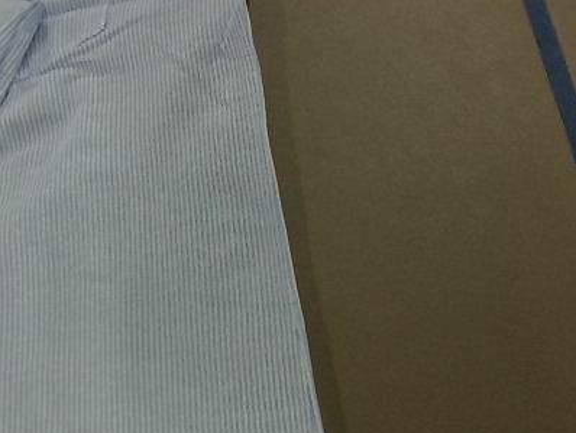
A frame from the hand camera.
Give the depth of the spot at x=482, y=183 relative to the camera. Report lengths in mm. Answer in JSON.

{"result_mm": 302}

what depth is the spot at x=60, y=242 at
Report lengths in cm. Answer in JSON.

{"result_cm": 32.4}

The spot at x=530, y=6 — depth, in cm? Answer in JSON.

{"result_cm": 33.3}

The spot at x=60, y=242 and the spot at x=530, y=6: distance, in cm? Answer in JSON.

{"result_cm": 25.5}

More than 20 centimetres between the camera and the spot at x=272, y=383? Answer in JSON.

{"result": true}

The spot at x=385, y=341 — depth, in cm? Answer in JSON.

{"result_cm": 28.1}

